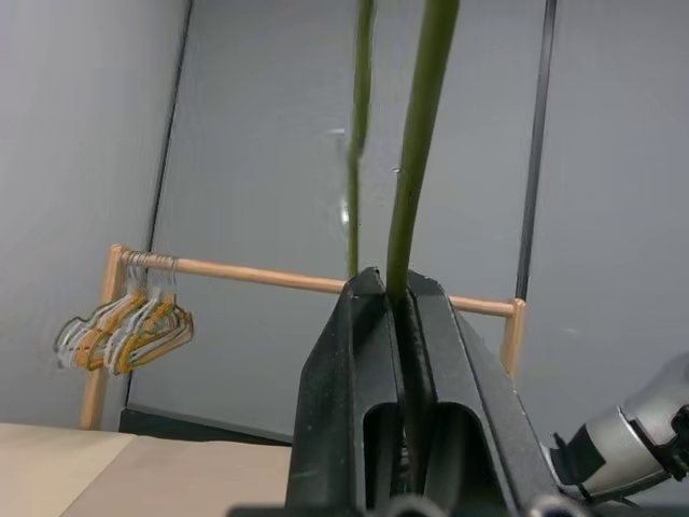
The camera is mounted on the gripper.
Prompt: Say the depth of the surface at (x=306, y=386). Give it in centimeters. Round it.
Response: Its depth is about 7 cm.

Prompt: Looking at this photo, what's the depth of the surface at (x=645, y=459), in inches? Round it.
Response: Looks like 13 in.

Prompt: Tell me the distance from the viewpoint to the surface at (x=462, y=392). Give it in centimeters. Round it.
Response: The depth is 6 cm.

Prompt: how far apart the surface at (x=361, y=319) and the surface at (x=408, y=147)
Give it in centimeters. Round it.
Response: ~3 cm

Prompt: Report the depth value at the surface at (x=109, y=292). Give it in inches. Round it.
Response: Somewhere near 30 in.

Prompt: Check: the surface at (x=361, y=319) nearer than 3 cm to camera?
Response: no

